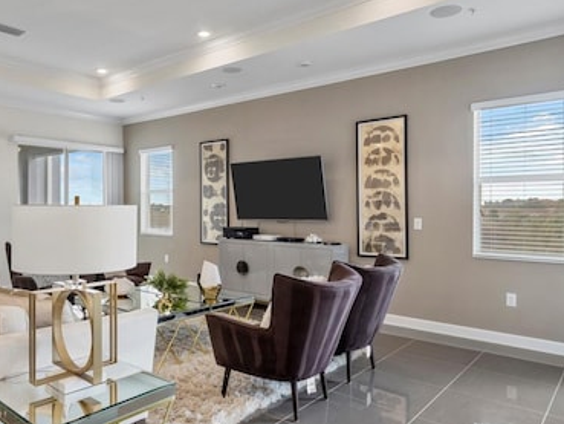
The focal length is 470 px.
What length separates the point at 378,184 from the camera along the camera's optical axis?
17.2 ft

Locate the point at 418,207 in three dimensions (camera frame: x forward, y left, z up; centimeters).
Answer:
(500, -137, 5)

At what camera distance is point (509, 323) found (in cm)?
449

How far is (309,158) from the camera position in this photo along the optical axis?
221 inches

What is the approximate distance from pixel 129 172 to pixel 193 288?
161 inches

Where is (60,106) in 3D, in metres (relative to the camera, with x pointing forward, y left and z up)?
(6.54, 3.27, 1.56)

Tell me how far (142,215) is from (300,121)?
11.2 feet

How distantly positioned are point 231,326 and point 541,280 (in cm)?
293

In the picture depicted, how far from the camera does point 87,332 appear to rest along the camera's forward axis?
214cm

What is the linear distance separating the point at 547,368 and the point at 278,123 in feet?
12.5

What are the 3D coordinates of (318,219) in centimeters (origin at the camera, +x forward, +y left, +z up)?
(569, -42, -9)

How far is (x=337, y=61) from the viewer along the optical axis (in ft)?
16.5

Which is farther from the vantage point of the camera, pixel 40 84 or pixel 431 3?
pixel 40 84

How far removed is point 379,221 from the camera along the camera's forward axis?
5244 mm

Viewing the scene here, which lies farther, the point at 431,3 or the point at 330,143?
the point at 330,143

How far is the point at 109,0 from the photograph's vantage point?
3864mm

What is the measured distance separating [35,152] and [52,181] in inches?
19.8

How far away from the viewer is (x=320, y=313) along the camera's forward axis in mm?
2769

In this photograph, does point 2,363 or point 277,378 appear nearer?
point 2,363

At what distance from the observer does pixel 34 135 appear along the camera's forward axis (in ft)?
21.2

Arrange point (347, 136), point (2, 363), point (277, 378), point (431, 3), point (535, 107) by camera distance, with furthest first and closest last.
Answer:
point (347, 136) > point (535, 107) > point (431, 3) > point (277, 378) > point (2, 363)

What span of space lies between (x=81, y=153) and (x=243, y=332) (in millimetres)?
5490

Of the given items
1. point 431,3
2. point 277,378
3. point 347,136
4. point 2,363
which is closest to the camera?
point 2,363
